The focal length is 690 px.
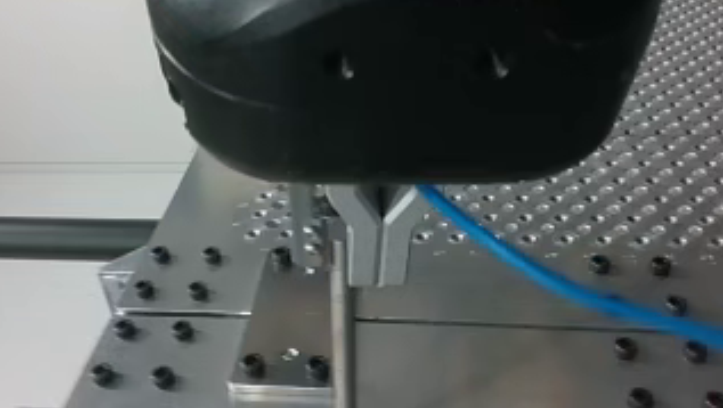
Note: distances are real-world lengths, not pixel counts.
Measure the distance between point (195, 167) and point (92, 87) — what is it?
1306 mm

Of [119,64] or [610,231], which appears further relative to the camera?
[119,64]

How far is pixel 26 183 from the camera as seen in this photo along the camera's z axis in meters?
1.759

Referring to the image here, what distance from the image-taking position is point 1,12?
1.534 metres

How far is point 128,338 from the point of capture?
0.342 m

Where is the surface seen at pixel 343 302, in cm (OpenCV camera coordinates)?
(-0.6, 3.3, 23.3)

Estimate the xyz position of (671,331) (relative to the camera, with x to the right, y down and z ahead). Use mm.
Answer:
(146, 61, 337)

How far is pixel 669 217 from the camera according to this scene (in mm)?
413

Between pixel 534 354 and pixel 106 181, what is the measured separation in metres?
1.621

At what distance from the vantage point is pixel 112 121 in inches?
66.90

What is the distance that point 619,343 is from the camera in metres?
0.328

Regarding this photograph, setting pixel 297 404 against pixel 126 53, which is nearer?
pixel 297 404

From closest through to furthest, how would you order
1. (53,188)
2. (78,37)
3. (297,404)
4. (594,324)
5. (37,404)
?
(297,404)
(594,324)
(37,404)
(78,37)
(53,188)

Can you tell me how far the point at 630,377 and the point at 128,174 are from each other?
5.417ft

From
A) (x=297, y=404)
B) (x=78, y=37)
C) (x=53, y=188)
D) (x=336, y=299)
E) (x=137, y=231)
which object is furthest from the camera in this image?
(x=53, y=188)

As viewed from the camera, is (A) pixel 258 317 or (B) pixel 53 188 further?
(B) pixel 53 188

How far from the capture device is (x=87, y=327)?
1356 millimetres

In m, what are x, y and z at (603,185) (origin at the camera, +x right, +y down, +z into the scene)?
(0.150, -0.011, 0.442)

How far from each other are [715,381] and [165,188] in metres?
1.566

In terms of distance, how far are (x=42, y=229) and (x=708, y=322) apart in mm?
407

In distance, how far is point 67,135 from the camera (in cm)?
173.1

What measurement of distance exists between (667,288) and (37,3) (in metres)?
1.527

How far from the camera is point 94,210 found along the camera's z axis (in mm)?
1658
